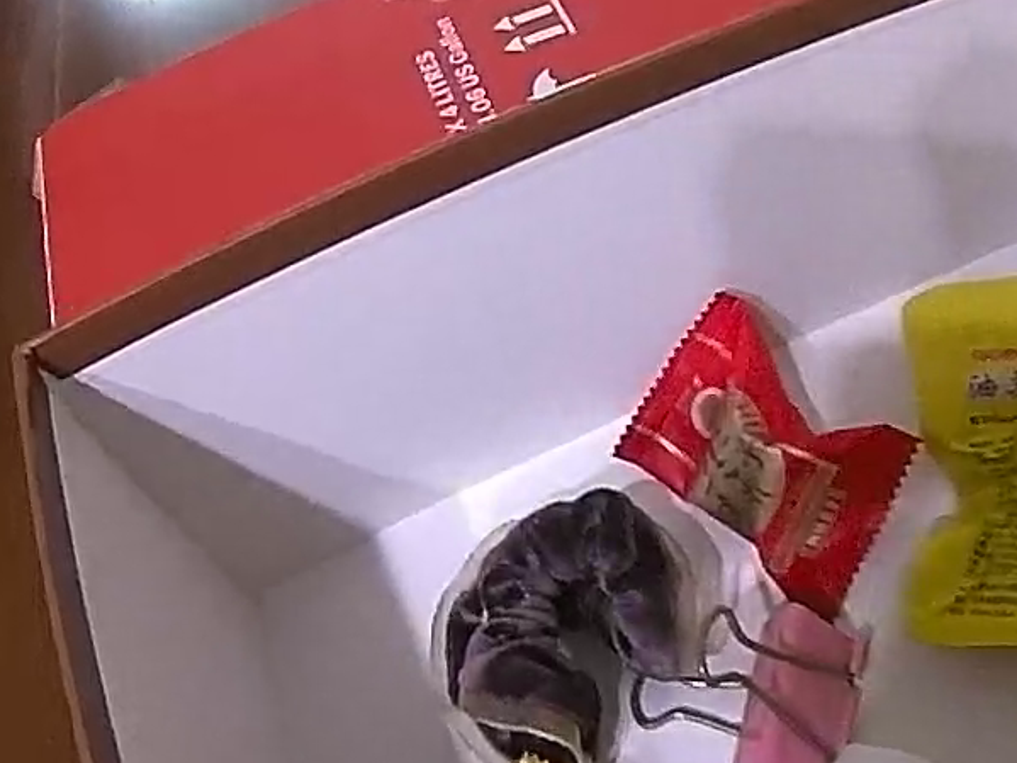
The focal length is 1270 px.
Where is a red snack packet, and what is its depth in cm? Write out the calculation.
Position in the image: (722, 439)
Opposite edges: (666, 365), (875, 536)
Size in pixels = √((875 - 666)² + (536 - 365)²) = 270 px
Actual size ≈ 6.8 cm
Depth = focal length × actual size / size in pixels = 1270 × 6.8 / 270 = 32.0 cm
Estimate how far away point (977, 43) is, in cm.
27.1
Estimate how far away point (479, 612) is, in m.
0.293
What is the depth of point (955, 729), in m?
0.289
